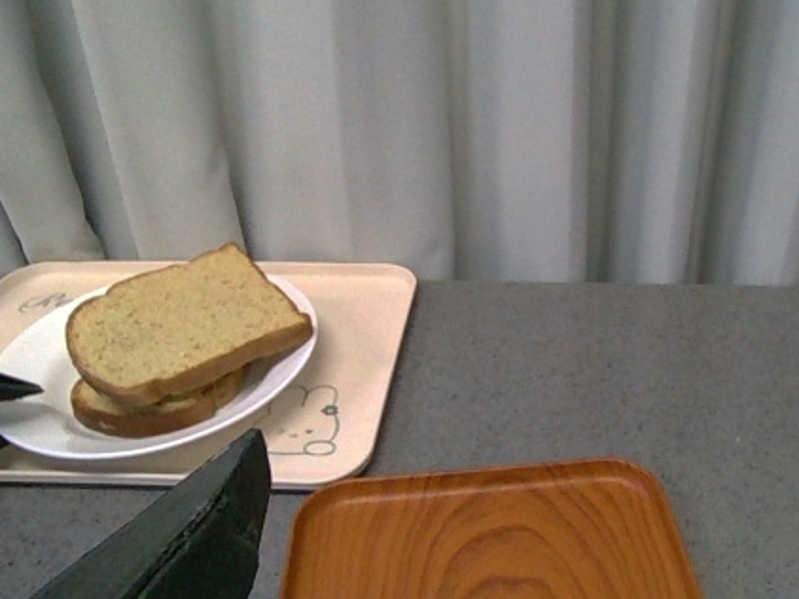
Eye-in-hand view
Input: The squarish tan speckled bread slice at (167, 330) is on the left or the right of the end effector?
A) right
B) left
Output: B
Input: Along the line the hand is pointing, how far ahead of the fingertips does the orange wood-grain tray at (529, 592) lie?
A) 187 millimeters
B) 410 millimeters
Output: A
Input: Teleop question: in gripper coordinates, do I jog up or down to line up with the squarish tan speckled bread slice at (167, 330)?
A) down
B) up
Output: A
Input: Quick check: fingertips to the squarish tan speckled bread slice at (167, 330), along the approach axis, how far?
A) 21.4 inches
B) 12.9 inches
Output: B
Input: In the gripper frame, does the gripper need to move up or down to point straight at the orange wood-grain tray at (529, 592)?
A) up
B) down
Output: B
